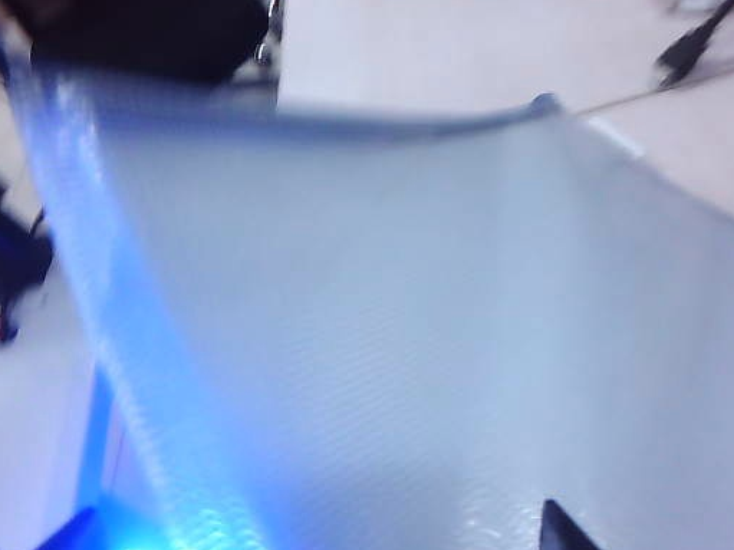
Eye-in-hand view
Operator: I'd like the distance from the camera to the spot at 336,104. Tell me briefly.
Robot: The range from the camera to the spot at 336,104 is 539 mm.
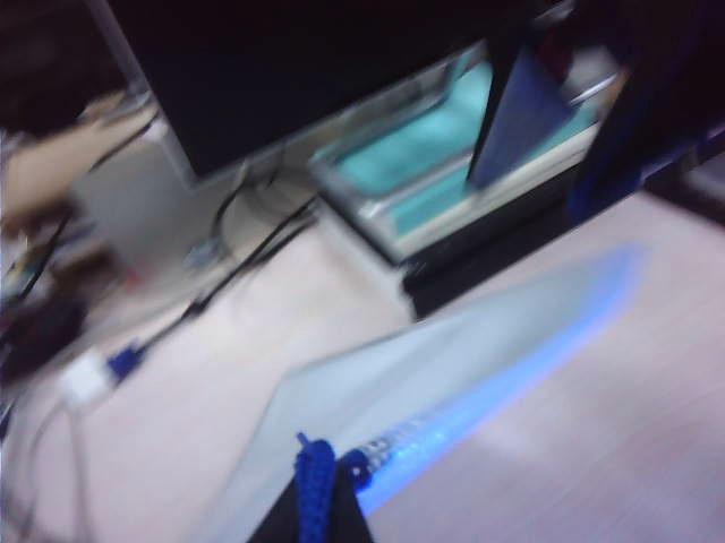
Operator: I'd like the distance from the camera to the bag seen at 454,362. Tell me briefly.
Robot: The range from the camera to the bag seen at 454,362 is 446 mm.
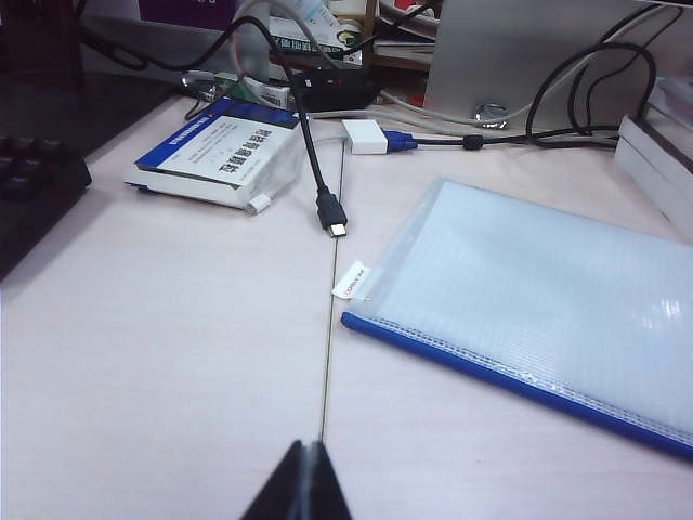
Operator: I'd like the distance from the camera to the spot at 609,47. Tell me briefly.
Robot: The range from the camera to the spot at 609,47 is 522 mm.
